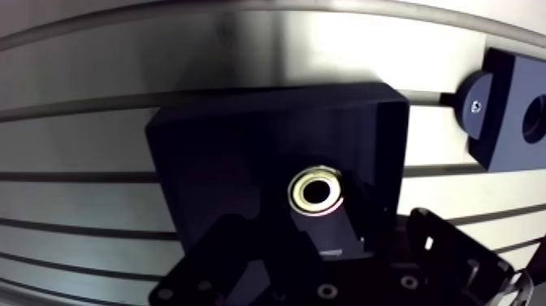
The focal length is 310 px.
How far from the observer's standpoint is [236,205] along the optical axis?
190mm

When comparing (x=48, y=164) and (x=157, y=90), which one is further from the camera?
(x=48, y=164)

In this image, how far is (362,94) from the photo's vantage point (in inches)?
5.65

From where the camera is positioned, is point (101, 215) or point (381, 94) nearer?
point (381, 94)

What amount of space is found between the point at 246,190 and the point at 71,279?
0.685ft

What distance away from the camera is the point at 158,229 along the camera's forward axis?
209 millimetres

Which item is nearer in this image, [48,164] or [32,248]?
[48,164]

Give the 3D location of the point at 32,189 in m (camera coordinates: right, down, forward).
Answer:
(-0.178, 0.026, 0.194)

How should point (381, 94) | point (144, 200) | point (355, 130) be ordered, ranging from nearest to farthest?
point (381, 94) < point (355, 130) < point (144, 200)

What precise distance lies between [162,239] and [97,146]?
8.3 centimetres

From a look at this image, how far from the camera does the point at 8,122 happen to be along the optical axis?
6.57 inches

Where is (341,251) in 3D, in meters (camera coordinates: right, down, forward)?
(0.057, 0.067, 0.210)

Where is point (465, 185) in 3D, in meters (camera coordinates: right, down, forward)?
(0.152, 0.022, 0.195)

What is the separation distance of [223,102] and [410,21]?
0.360 ft

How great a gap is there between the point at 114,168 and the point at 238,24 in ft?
0.387

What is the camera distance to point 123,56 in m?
0.151

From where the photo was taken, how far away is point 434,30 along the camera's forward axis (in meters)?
0.145

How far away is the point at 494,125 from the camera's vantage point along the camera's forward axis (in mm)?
150

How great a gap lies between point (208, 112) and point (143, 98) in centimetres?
5.1

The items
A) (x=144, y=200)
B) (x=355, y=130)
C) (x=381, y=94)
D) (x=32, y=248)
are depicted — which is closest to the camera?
(x=381, y=94)

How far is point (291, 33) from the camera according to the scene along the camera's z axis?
14.8 cm

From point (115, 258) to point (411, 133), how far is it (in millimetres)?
237

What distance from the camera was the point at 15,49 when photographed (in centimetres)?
14.3
